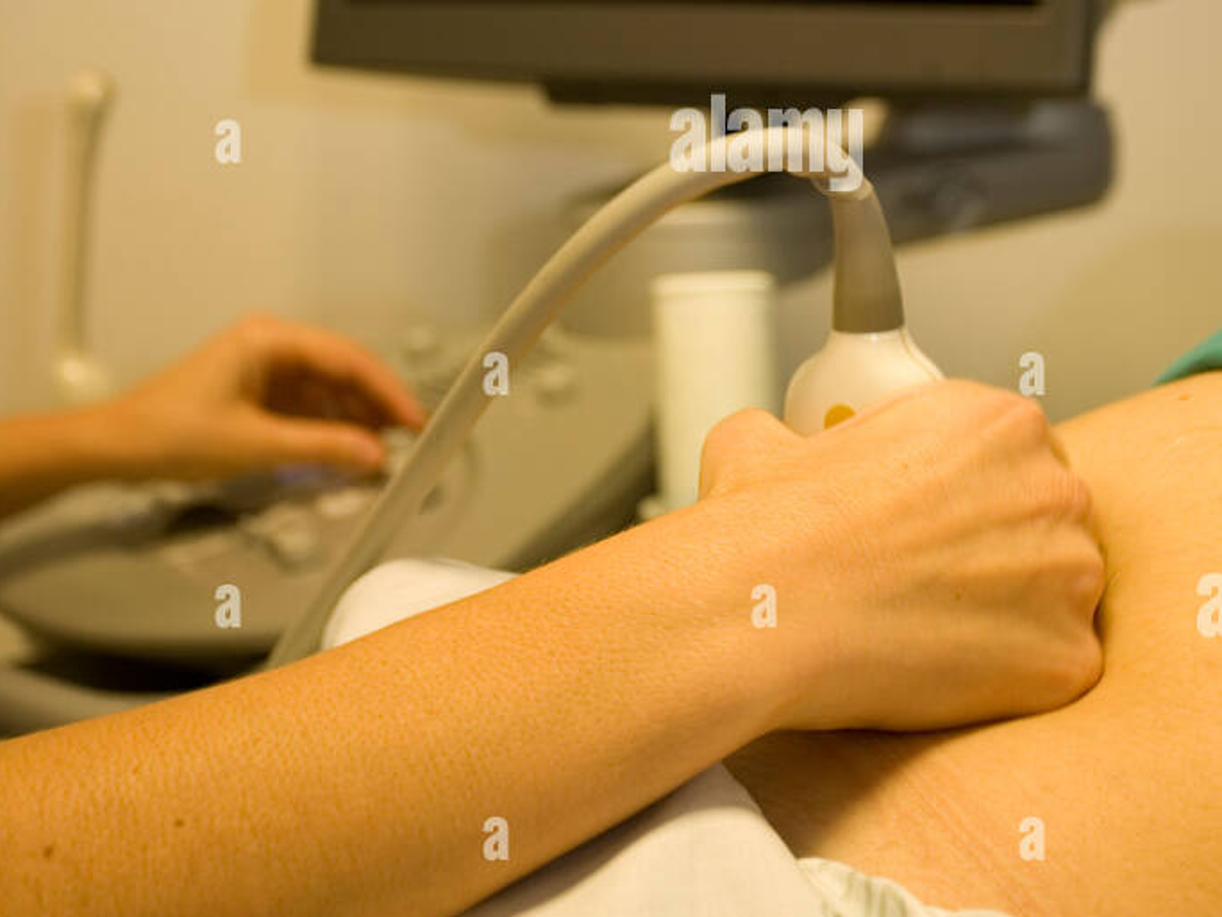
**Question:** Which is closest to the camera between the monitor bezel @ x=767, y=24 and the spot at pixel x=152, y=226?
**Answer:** The monitor bezel @ x=767, y=24 is closer to the camera.

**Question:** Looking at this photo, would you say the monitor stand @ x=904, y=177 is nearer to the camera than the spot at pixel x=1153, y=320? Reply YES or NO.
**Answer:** YES

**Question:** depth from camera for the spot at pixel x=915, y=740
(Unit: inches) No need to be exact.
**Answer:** That's 23 inches.

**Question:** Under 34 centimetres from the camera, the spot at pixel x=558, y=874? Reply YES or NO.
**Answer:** NO

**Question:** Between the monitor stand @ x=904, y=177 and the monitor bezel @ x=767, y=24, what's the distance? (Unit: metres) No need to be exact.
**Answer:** roughly 0.09 metres

